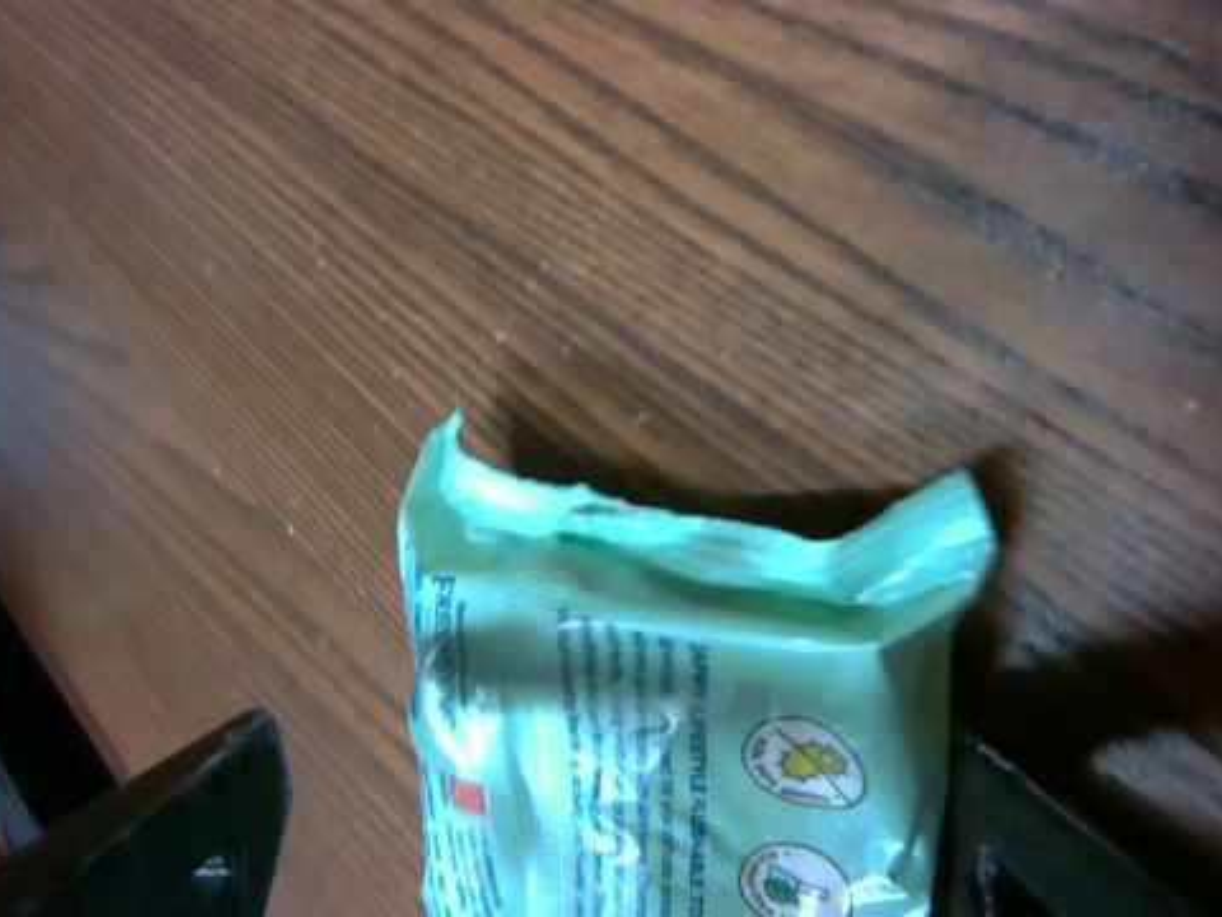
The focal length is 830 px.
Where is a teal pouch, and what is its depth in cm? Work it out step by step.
Pixel: (678, 709)
Opposite edges: (415, 662), (946, 721)
Size in pixels = √((946 - 415)² + (721 - 662)²) = 534 px
Actual size ≈ 6.3 cm
Distance from the camera = focal length · actual size / size in pixels = 830 · 6.3 / 534 = 9.8 cm
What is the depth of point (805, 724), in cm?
8.6
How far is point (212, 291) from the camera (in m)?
0.179
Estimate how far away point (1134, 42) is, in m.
0.069
